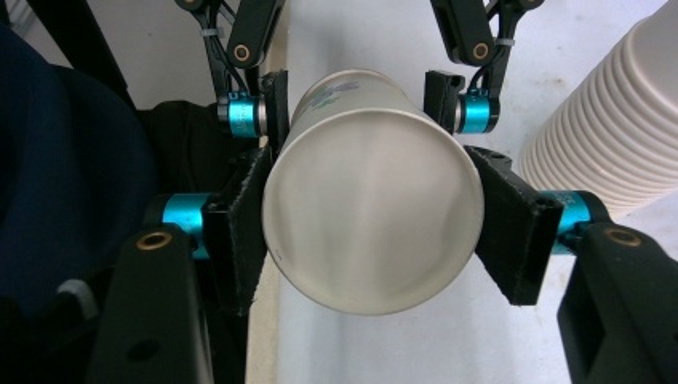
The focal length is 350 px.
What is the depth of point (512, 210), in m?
0.076
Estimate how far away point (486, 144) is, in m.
0.238
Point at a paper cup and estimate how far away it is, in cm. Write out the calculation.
Position in the image: (373, 196)
Edge pixels: (290, 281), (437, 125)
Size in pixels = sqrt((437 - 290)^2 + (281 - 125)^2) = 214 px
True size ≈ 5.4 cm
Distance = focal length * true size / size in pixels = 350 * 5.4 / 214 = 8.8 cm
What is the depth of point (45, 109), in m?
0.233
